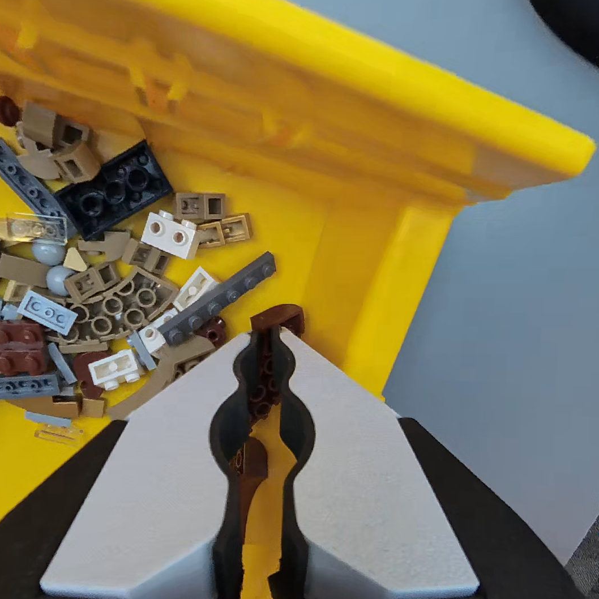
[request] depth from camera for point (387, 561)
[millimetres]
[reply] ~63 mm
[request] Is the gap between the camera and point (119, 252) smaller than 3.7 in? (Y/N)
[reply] N
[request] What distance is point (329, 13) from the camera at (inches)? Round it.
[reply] ~6 in
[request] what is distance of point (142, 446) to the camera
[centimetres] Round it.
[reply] ~8 cm
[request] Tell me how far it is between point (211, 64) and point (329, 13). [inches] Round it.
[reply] ~4 in
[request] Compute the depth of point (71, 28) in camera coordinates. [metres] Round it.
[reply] ~0.07 m
